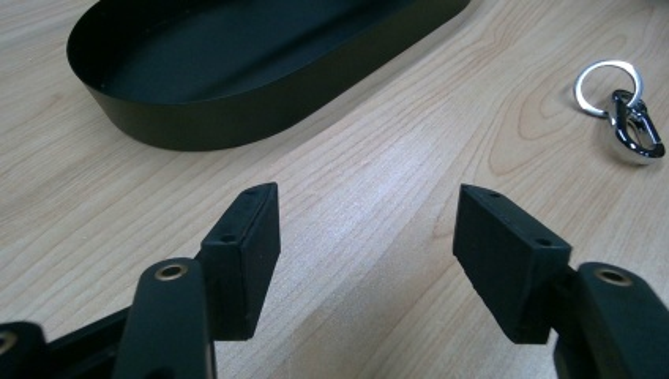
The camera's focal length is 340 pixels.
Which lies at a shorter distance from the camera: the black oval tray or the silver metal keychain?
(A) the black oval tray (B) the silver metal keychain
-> (B) the silver metal keychain
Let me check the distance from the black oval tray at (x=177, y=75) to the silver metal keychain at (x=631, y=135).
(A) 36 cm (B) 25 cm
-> (B) 25 cm
